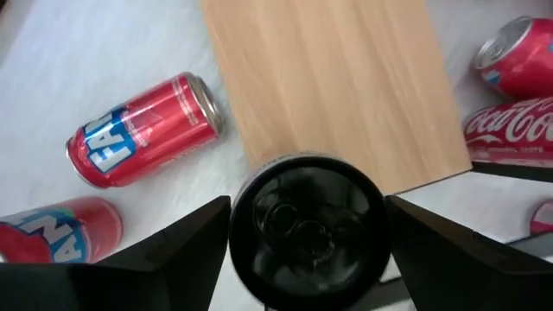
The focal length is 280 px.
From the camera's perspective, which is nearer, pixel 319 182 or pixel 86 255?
pixel 319 182

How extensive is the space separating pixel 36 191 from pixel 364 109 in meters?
0.33

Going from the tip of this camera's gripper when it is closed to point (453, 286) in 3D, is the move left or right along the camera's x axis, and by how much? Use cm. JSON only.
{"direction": "right", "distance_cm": 3.3}

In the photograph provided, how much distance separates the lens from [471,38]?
29.7cm

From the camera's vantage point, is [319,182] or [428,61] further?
[428,61]

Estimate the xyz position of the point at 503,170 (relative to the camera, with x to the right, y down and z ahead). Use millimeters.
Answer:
(184, 10, 227)

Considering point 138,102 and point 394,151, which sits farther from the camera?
point 394,151

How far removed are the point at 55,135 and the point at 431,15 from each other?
1.343 ft

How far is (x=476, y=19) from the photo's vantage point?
0.30 m

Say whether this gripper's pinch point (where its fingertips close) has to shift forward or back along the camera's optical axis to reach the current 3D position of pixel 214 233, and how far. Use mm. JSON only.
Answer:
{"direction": "back", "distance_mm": 24}

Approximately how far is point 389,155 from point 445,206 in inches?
4.20

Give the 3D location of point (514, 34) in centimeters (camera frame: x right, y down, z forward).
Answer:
(21.6, -11.4, 25.3)

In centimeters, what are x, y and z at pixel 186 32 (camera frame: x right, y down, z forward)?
(-9.4, -12.8, 28.3)

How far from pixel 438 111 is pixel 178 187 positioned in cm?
26.3

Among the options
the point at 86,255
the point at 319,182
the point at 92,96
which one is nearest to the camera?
the point at 319,182

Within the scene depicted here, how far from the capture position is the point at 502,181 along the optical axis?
303 mm

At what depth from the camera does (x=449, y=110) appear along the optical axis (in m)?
0.26

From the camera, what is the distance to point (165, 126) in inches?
8.79

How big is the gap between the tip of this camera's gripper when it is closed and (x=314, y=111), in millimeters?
154

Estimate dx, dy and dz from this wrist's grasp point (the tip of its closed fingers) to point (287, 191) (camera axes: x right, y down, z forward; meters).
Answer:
(-0.007, -0.008, -0.016)

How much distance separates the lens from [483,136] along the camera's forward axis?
267 mm

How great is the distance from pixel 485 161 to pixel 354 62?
0.16 meters

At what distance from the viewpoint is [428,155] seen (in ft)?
0.84

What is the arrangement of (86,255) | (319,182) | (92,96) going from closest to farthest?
(319,182) → (86,255) → (92,96)

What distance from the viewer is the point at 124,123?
221 millimetres

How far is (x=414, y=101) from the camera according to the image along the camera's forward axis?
25.4 cm

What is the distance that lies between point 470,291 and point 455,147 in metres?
0.23
